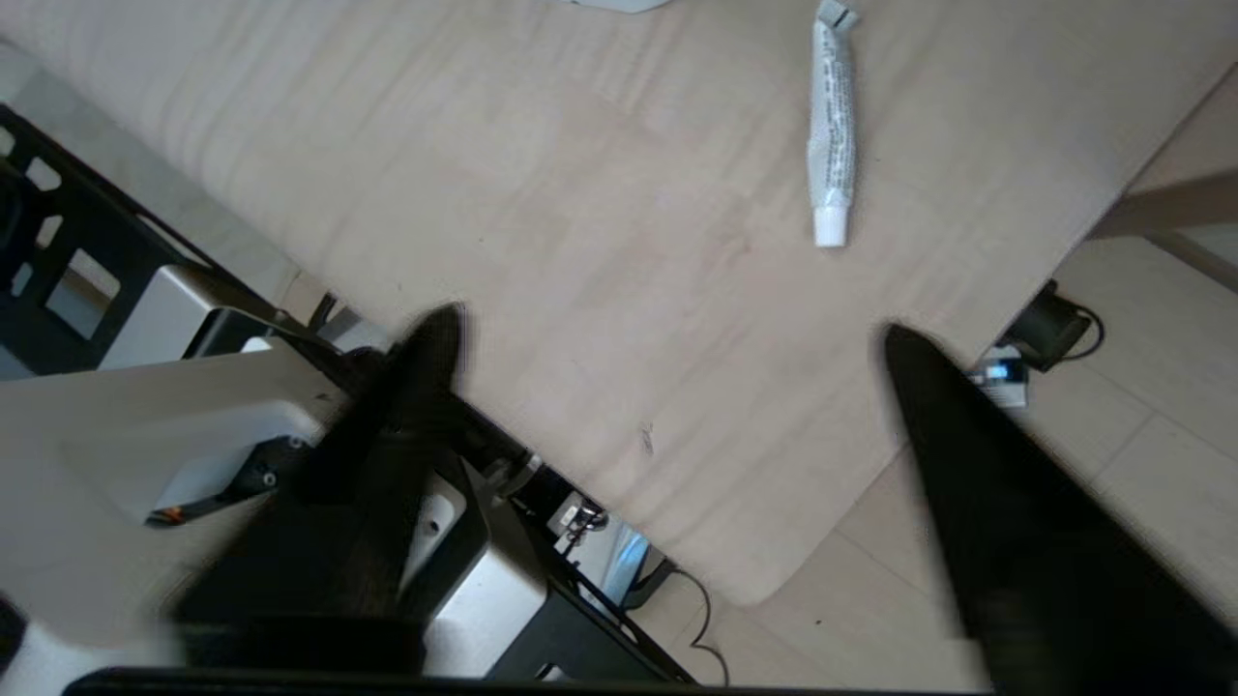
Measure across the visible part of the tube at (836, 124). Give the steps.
Physical size ≈ 1.5 cm
Edges: (809, 124), (856, 124)
Size in the image = 856 - 809 = 47 px
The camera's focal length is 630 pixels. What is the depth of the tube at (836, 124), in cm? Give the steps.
Depth = focal length × physical size / size in the image = 630 × 1.5 / 47 = 20.1 cm
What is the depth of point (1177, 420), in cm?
82.6
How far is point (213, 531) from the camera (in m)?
0.28
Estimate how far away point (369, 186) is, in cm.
24.2
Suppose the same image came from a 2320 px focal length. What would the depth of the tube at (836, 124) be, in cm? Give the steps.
Depth = focal length × physical size / size in the image = 2320 × 1.5 / 47 = 74.0 cm
